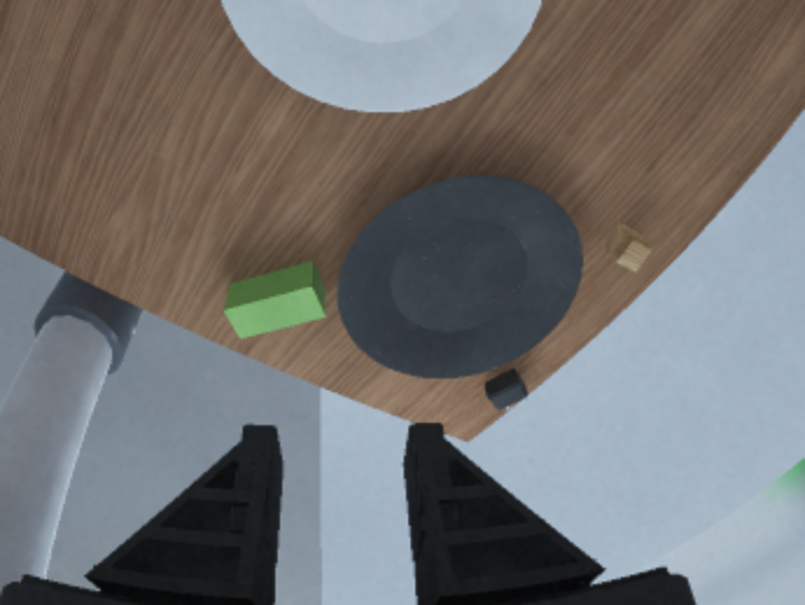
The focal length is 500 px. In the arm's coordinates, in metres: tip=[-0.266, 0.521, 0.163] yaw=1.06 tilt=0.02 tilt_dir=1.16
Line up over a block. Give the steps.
Block: pixel (276, 300)
Going straight down, the gripper lands at: (332, 115)
Error right in the image ~ -0.043 m
Error up in the image ~ -0.126 m
Image right, in the arm's axes = (cos(yaw), sin(yaw)) = (cos(1.06), sin(1.06)) = (0.489, 0.872)
Image up, in the arm's axes = (-sin(yaw), cos(yaw)) = (-0.872, 0.489)
Move = error right * image right + error up * image up = -0.043 * (0.489, 0.872) + (-0.126) * (-0.872, 0.489) = (0.089, -0.099) m
Target = tip + move = (-0.266, 0.521) + (0.089, -0.099) = (-0.177, 0.422) m
Distance to move = sqrt(0.089**2 + (-0.099)**2) = 0.133 m
Lined up already (within 0.02 m)? 0.133 >= 0.02, so no
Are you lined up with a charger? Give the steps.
Charger: pixel (505, 388)
Going straight down, the gripper lands at: (332, 115)
Error right in the image ~ 0.160 m
Error up in the image ~ -0.251 m
Image right, in the arm's axes = (cos(yaw), sin(yaw)) = (cos(1.06), sin(1.06)) = (0.489, 0.872)
Image up, in the arm's axes = (-sin(yaw), cos(yaw)) = (-0.872, 0.489)
Move = error right * image right + error up * image up = 0.160 * (0.489, 0.872) + (-0.251) * (-0.872, 0.489) = (0.297, 0.017) m
Target = tip + move = (-0.266, 0.521) + (0.297, 0.017) = (0.031, 0.538) m
Distance to move = sqrt(0.297**2 + 0.017**2) = 0.297 m
Lined up (within 0.02 m)? 0.297 >= 0.02, so no
